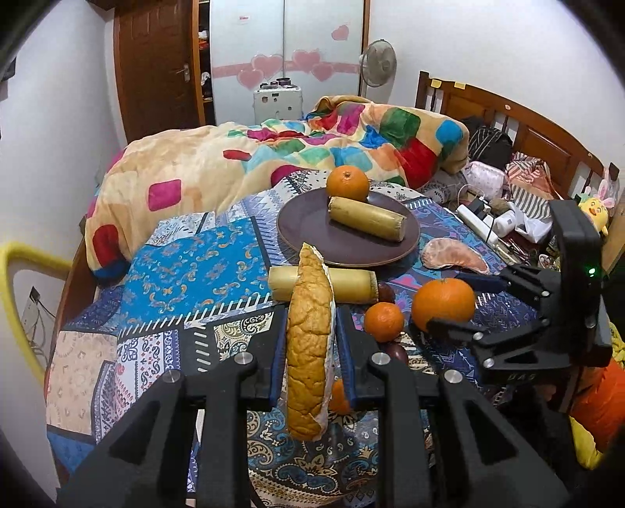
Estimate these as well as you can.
please estimate depth for the patterned bedspread located at (x=187, y=274)
No need to be exact. Answer in a sentence.
Answer: The z-distance from the camera to the patterned bedspread located at (x=187, y=274) is 268mm.
please estimate depth for the point at (x=469, y=247)
No need to be exact. Answer in a sentence.
Answer: The z-distance from the camera to the point at (x=469, y=247) is 278mm.
please estimate depth for the point at (x=165, y=165)
No need to be exact. Answer in a sentence.
Answer: The z-distance from the camera to the point at (x=165, y=165) is 542mm.
please estimate depth for the point at (x=463, y=317)
No need to be exact. Answer in a sentence.
Answer: The z-distance from the camera to the point at (x=463, y=317) is 170mm.
please estimate depth for the point at (x=277, y=175)
No need to be exact. Answer in a sentence.
Answer: The z-distance from the camera to the point at (x=277, y=175) is 498mm.
